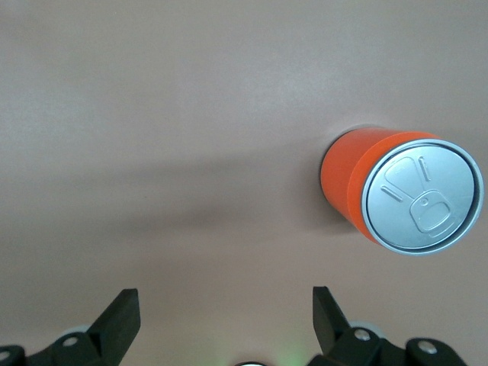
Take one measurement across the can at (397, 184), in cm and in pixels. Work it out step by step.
True size: about 25.1 cm
Edges: (327, 151), (474, 221)
Size in the image = sqrt((474 - 327)^2 + (221 - 151)^2) = 163 px
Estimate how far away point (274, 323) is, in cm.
67.7
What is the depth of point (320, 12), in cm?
53.3
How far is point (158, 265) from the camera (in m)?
0.65
